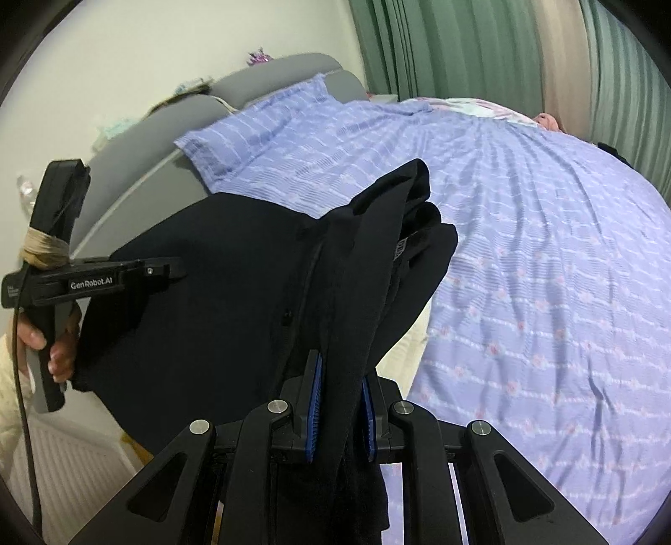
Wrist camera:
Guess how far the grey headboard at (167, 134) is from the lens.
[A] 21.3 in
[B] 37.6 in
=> [A]
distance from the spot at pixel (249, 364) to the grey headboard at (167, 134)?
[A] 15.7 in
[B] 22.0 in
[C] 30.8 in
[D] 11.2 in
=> [C]
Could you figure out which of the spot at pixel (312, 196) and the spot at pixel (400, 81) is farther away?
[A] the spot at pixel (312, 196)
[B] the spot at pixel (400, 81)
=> [B]
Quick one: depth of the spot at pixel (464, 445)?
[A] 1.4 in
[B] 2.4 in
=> [B]
